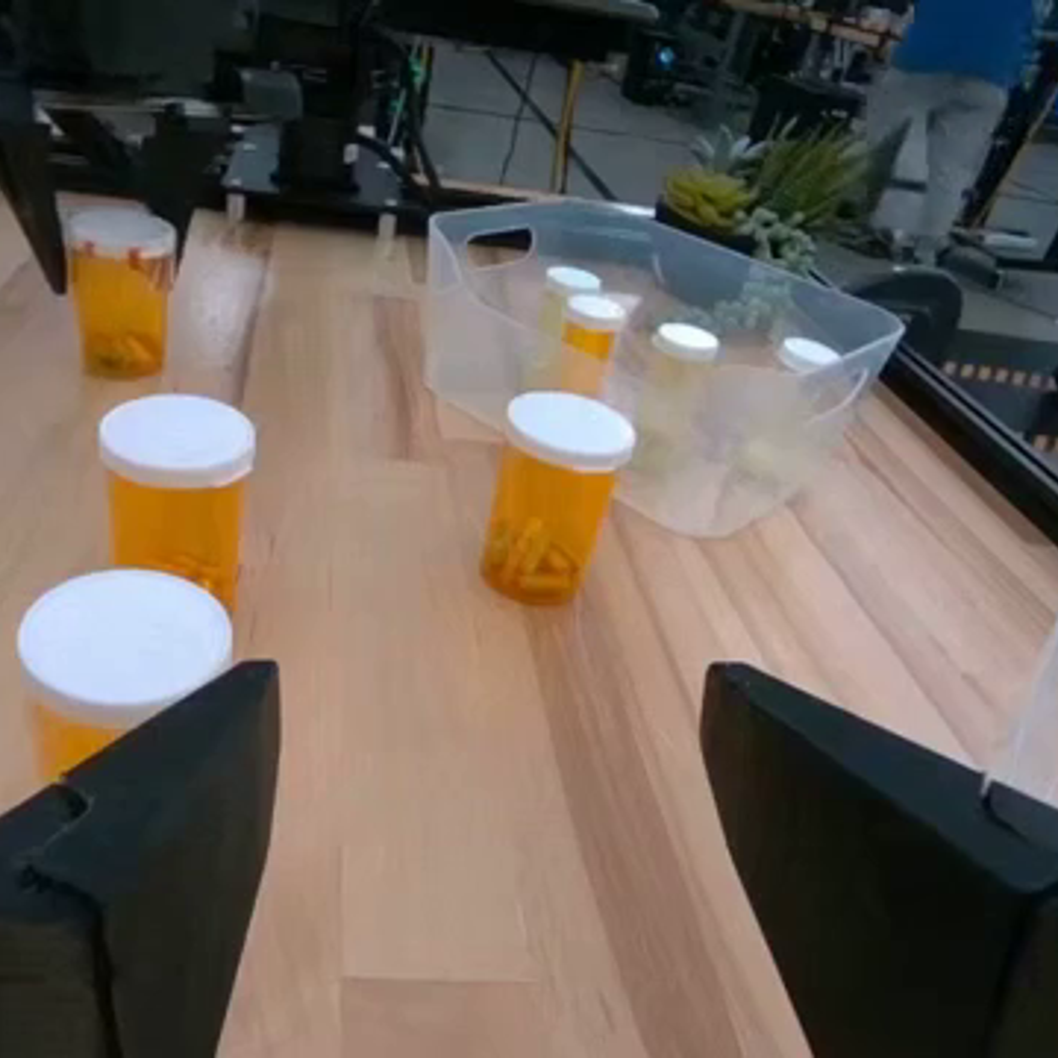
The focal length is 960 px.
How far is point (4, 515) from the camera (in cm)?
35.9
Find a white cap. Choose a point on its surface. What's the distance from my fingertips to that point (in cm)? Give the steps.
Where the fingertips would meet: pixel (510, 697), depth ≈ 10.9 cm
White cap: pixel (174, 436), depth ≈ 28.9 cm
Ahead = object depth - fingertip depth = 28.9 - 10.9 = 18.0 cm
Right of the fingertips ≈ -8.4 cm
Down from the fingertips ≈ -4.8 cm
Total distance = sqrt(ahead^2 + right^2 + down^2) = sqrt(18.0^2 + (-8.4)^2 + (-4.8)^2) = 20.4 cm
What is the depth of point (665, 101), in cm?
391.5
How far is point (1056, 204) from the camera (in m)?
3.629
